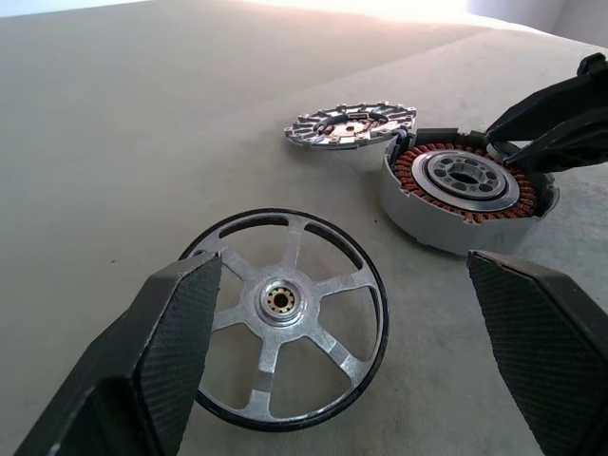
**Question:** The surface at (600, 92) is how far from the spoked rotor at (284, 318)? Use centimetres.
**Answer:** 20 centimetres

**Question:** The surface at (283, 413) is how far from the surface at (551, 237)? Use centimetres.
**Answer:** 17 centimetres

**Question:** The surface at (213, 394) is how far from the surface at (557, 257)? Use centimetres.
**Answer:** 17 centimetres

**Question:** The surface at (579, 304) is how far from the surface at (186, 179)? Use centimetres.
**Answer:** 20 centimetres

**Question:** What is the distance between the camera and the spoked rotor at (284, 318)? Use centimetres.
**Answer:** 12 centimetres

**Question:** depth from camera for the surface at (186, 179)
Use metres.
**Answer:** 0.22 metres

